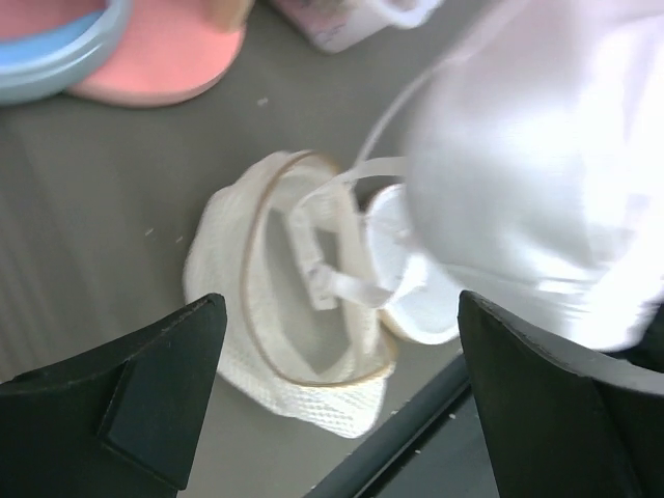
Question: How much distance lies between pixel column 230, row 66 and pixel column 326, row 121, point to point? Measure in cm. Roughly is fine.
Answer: The segment joining pixel column 230, row 66 and pixel column 326, row 121 has a length of 10 centimetres.

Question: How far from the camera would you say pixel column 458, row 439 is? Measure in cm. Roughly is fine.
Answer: Along the camera's viewing axis, pixel column 458, row 439 is 38 centimetres out.

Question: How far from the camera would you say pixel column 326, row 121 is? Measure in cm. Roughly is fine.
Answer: Along the camera's viewing axis, pixel column 326, row 121 is 39 centimetres out.

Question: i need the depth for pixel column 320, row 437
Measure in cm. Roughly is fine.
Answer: By my estimate, pixel column 320, row 437 is 32 centimetres from the camera.

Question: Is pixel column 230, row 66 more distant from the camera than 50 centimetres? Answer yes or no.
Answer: no

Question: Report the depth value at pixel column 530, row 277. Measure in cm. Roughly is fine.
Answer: Pixel column 530, row 277 is at a depth of 15 centimetres.

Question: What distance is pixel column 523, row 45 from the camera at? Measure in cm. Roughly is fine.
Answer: The camera sees pixel column 523, row 45 at a depth of 14 centimetres.

